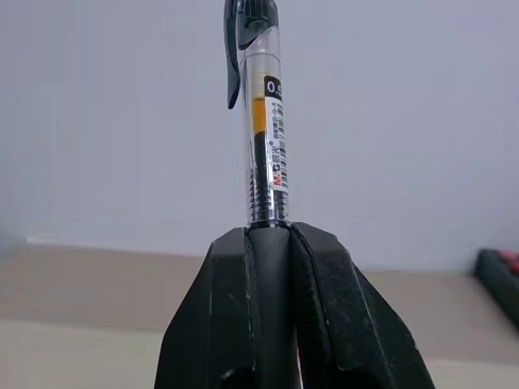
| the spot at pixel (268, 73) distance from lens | 4.5 inches |
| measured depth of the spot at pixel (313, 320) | 2.6 inches |
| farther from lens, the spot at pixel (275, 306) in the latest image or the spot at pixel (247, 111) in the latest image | The spot at pixel (247, 111) in the latest image |
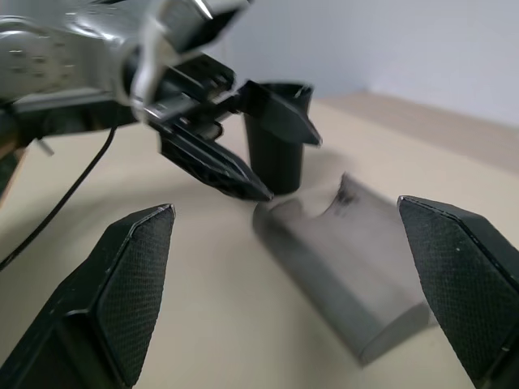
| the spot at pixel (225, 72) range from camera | 9.5 inches |
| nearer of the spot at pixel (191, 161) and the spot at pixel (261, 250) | The spot at pixel (191, 161) |
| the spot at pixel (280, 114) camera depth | 10.1 inches |
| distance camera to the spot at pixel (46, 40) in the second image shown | 8.3 inches |
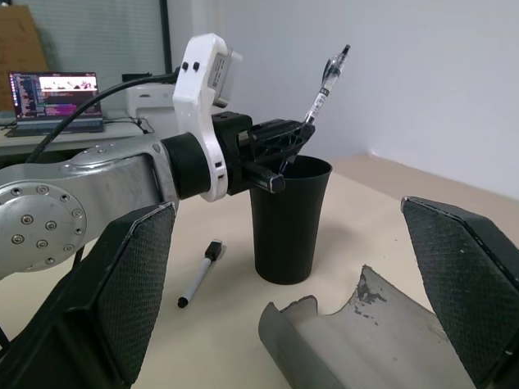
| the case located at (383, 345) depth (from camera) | 9.7 inches |
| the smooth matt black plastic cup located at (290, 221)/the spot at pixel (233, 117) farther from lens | The smooth matt black plastic cup located at (290, 221) |
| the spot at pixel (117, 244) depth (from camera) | 2.7 inches |
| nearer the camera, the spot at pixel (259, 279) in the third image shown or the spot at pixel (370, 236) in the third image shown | The spot at pixel (259, 279) in the third image shown |
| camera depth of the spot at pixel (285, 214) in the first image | 4.0 inches |
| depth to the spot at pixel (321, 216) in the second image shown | 12.8 inches |
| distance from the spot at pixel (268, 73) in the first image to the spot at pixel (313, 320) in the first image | 2.8 inches |
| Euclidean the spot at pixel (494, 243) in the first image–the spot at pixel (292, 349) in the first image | 23.1 inches |
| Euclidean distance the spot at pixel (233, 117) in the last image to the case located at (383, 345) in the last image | 8.2 inches |
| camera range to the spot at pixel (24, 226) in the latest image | 6.6 inches |
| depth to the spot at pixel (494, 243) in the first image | 22.9 inches |
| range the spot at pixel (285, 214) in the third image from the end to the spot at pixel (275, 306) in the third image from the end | 0.9 inches |
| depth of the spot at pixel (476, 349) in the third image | 2.6 inches |
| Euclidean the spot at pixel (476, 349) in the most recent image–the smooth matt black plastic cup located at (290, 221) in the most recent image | 8.9 inches |
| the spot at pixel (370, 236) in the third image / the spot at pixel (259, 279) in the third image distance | 6.4 inches |
